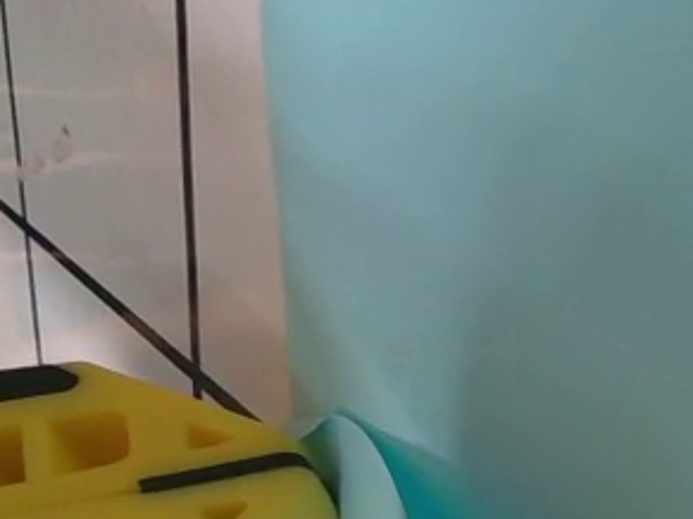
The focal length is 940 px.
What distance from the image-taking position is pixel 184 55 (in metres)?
0.160

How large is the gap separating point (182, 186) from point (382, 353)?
0.067 meters

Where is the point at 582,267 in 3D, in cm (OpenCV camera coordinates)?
(2.1, 0.1, 8.2)

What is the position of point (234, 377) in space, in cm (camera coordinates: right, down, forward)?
(-1.9, 2.1, 17.0)

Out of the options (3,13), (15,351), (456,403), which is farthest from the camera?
(15,351)

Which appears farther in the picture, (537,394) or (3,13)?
(3,13)

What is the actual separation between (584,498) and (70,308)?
181 millimetres

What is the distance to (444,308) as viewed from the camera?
10.5 cm

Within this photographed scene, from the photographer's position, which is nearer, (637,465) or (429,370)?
(637,465)

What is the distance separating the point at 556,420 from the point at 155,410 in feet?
0.218

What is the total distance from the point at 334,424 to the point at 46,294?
14.7 cm

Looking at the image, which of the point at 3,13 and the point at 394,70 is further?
the point at 3,13

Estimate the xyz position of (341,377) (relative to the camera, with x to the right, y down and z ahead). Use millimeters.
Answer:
(0, 16, 133)

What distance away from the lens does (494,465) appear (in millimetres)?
96

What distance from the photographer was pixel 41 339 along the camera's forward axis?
0.882 ft

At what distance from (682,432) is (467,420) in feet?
0.101

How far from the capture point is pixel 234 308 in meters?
0.164

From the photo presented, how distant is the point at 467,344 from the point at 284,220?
0.049 meters

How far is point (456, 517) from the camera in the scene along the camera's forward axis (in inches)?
4.09

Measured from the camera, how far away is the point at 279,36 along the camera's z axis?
132mm

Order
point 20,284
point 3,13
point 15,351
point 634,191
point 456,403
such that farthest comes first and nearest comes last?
point 15,351
point 20,284
point 3,13
point 456,403
point 634,191

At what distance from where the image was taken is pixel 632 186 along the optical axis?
76 mm

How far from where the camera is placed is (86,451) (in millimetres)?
135
